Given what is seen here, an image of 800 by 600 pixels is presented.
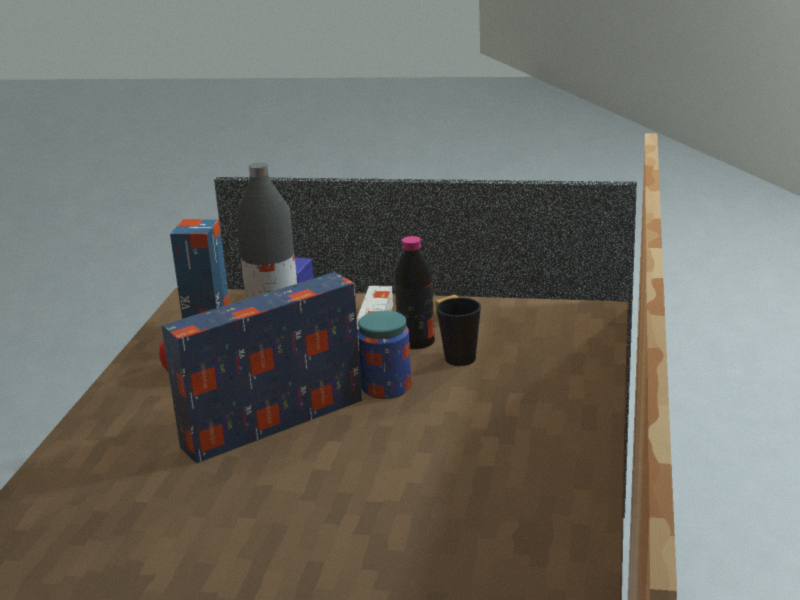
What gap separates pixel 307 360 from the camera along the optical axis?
66.87 inches

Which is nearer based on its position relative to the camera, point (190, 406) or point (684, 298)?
point (190, 406)

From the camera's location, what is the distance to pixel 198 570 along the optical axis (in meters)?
1.424

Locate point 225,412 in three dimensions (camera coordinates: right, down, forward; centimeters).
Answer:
(-24.7, 15.9, 164.5)

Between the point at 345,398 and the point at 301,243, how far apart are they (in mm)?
761

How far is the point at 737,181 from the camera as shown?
4.578 metres

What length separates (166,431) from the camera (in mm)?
1731

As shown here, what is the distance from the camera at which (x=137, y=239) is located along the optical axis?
170.86 inches

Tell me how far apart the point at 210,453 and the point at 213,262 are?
412 millimetres

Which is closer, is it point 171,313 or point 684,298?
point 171,313

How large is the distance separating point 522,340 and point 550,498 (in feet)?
1.510

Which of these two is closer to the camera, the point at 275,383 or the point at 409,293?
the point at 275,383

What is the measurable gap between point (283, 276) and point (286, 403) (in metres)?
0.284

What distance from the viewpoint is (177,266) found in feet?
6.394

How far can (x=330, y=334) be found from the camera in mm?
1707

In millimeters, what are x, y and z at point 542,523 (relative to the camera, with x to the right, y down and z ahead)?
(181, 284, 1475)

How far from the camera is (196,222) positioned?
196.6cm

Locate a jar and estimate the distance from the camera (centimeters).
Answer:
[384, 354], 174.7 centimeters
